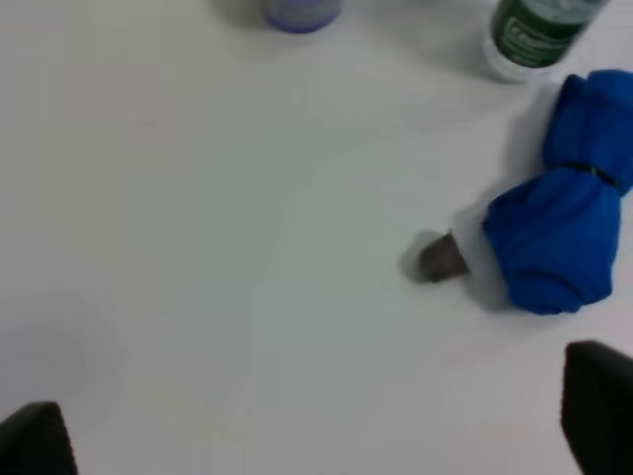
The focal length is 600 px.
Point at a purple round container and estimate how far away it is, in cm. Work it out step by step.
Location: (289, 15)
Endpoints: (265, 16), (336, 16)
Span in pixels = 336 − 265 = 71 px
Physical span ≈ 5.2 cm
Distance = focal length × physical span ÷ span in pixels = 600 × 5.2 ÷ 71 = 43.9 cm
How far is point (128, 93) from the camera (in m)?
0.437
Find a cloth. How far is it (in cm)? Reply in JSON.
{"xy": [552, 228], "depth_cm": 35.2}
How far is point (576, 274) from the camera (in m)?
0.345
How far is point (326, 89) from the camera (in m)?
0.435
